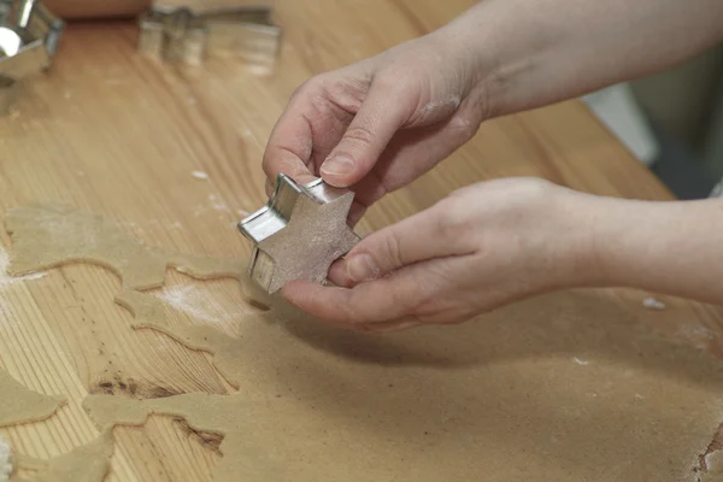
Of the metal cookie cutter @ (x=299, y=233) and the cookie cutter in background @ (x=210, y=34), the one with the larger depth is the cookie cutter in background.
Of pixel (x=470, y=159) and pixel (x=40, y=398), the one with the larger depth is pixel (x=470, y=159).
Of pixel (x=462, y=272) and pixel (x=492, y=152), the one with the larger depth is pixel (x=492, y=152).
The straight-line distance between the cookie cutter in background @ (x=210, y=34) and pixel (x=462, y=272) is 28 centimeters.
